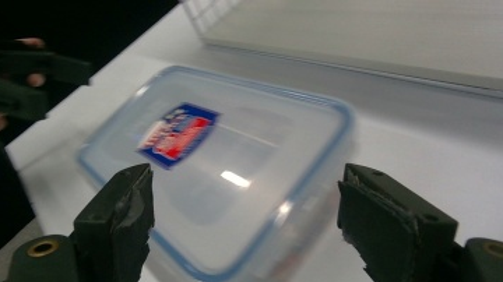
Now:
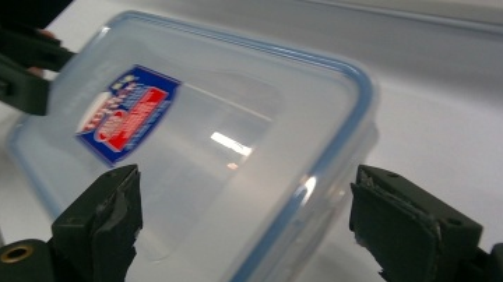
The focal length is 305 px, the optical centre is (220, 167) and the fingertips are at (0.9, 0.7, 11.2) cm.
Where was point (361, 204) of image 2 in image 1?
[347, 202]
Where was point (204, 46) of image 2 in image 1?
[236, 90]
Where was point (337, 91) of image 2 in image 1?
[328, 119]
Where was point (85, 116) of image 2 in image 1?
[144, 137]
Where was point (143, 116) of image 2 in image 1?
[191, 136]
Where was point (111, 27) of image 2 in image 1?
[162, 76]
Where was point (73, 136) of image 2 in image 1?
[135, 150]
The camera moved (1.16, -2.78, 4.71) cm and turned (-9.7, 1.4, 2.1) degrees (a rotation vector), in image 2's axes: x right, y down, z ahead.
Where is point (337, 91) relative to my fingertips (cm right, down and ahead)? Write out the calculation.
Match in image 1: (328, 119)
Lens distortion: small
With the camera's turn undone = (328, 119) rotated by (9.7, -1.4, -2.1) degrees = (321, 61)
Shift in y = 61 − 91 = -30 px
Pixels from centre = 61 − 167 = -106 px
Depth = (focal length × move down − pixels from centre × move ahead) / shift = (305 × (-2.78) − (-106) × 4.71) / (-30) = (-847.9 − (-499.26)) / (-30) = -348.64 / (-30) = 11.6 cm
Right of the camera = (x − centre x) × depth / focal length = (337 − 220) × 11.6 / 305 = 4.4 cm
Down from the camera = (y − centre y) × depth / focal length = (91 − 167) × 11.6 / 305 = -2.9 cm
From the fingertips = (right, down, depth) − fingertips = (4.4, -2.9, 11.6) − (0.9, 0.7, 11.2) = (3.5, -3.6, 0.4) cm
Between the fingers? no
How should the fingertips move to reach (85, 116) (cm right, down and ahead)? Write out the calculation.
Match in image 1: (144, 137)
Lens distortion: small
With the camera's turn undone = (144, 137) rotated by (9.7, -1.4, -2.1) degrees = (131, 86)
Shift in x = 131 − 85 = 46 px
Pixels from centre = 131 − 220 = -89 px
Depth = (focal length × move right − pixels from centre × move ahead) / shift = (305 × 1.16 − (-89) × 4.71) / 46 = (353.8 − (-419.19)) / 46 = 772.99 / 46 = 16.8 cm
Right of the camera = (x − centre x) × depth / focal length = (85 − 220) × 16.8 / 305 = -7.4 cm
Down from the camera = (y − centre y) × depth / focal length = (116 − 167) × 16.8 / 305 = -2.8 cm
From the fingertips = (right, down, depth) − fingertips = (-7.4, -2.8, 16.8) − (0.9, 0.7, 11.2) = (-8.3, -3.5, 5.6) cm
Between the fingers? no
